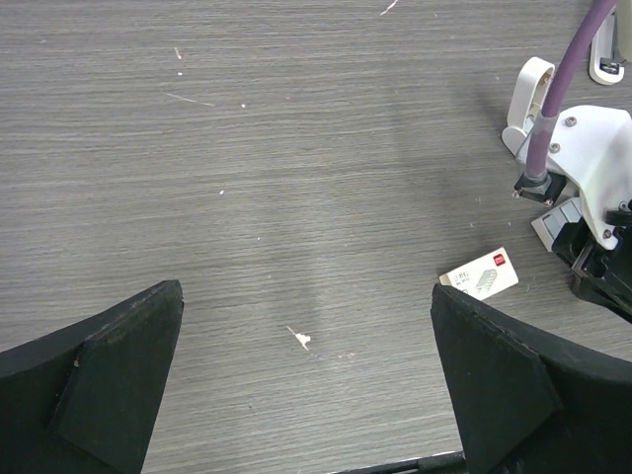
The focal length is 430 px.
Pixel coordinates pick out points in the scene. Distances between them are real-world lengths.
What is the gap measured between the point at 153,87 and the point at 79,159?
7.9 cm

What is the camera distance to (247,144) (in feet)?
1.102

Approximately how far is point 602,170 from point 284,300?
0.725ft

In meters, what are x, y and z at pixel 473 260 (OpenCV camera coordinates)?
(0.129, 0.019, 0.350)

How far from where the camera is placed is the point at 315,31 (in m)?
0.358

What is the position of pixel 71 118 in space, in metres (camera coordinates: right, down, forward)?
(-0.185, -0.089, 0.319)

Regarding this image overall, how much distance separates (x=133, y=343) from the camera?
10.8 centimetres

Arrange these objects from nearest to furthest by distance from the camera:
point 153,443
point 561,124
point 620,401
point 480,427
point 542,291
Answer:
1. point 620,401
2. point 480,427
3. point 561,124
4. point 153,443
5. point 542,291

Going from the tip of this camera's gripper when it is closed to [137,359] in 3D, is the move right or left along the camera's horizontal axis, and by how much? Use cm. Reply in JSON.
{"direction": "left", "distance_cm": 4.2}

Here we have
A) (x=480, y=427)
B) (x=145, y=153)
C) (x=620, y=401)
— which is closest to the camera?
(x=620, y=401)

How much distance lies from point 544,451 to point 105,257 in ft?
1.000

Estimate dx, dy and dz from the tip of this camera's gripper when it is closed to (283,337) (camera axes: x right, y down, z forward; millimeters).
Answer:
(-20, 57, 171)

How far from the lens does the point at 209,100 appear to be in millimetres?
337

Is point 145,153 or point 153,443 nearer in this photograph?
point 153,443

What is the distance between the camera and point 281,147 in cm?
34.0

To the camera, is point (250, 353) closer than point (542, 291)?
Yes

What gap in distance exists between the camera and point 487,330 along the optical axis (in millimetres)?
101

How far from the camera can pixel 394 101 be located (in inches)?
14.15

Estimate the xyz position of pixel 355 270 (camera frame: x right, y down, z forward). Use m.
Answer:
(0.031, 0.026, 0.335)

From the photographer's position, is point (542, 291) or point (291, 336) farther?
point (542, 291)

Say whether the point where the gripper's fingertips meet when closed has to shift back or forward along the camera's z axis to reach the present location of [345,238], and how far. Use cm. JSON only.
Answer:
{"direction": "forward", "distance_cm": 18.8}

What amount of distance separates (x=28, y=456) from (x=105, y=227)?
27.0 centimetres

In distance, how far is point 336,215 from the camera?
33.8cm

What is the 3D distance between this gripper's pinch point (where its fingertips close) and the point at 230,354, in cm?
18.6

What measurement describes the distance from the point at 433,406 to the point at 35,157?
0.355 meters

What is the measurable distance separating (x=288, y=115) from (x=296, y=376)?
20.5cm

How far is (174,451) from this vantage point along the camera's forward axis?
299 mm
